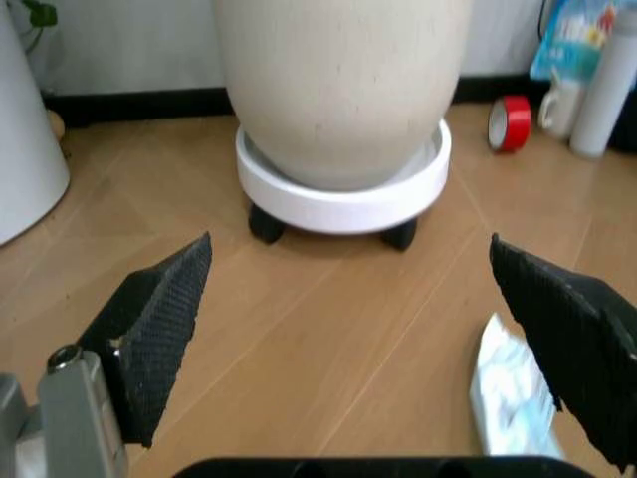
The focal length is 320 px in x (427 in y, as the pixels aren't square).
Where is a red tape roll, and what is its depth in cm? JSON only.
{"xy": [512, 122], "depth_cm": 69.9}
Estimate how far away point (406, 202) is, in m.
0.49
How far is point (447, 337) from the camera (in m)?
0.44
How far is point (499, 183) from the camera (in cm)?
67.3
